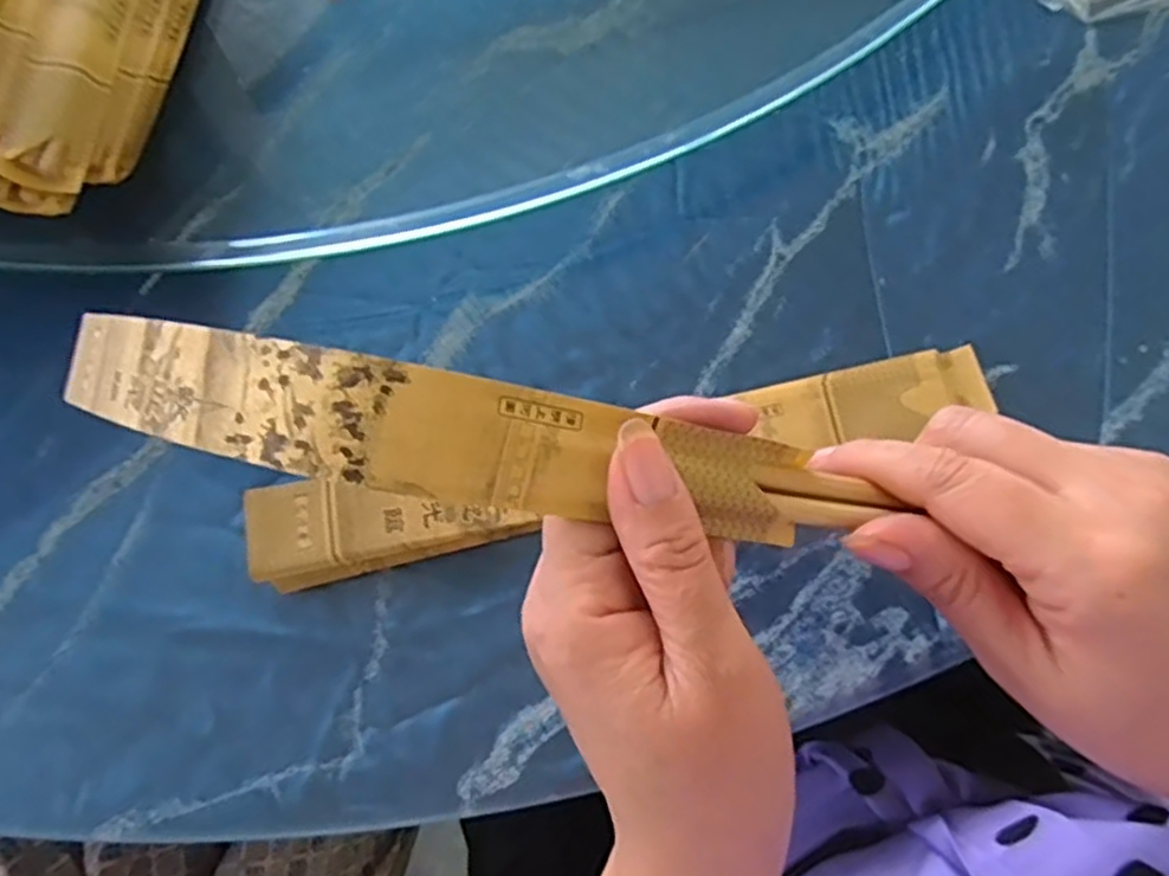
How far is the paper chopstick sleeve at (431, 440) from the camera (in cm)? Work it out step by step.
Opposite edges: (74, 344), (901, 510)
Real span ≈ 21.5 cm
Span in the image = √((901 − 74)² + (510 − 344)²) = 843 px
Focal length ≈ 820 px
Distance from the camera = focal length × real span ÷ span in the image = 820 × 21.5 ÷ 843 = 20.9 cm
